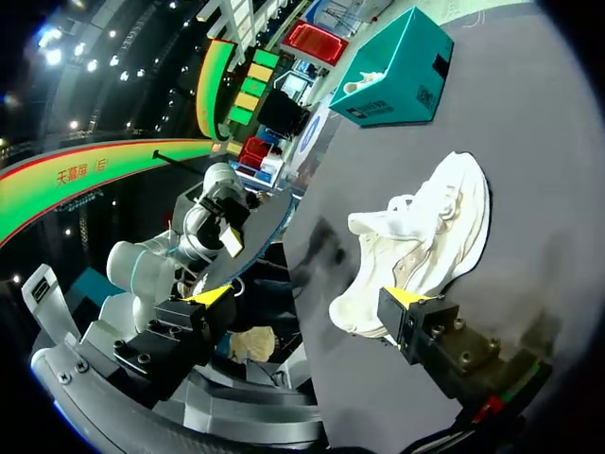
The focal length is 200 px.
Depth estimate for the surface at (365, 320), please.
About 0.216 m.
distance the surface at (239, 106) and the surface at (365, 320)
It comes to 8.170 m.
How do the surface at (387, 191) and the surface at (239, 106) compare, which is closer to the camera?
I'd say the surface at (387, 191).
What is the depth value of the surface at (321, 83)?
It's roughly 6.218 m from the lens.
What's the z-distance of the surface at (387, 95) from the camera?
Approximately 0.334 m.
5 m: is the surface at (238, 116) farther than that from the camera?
yep
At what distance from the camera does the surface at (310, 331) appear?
I'd say 0.460 m.
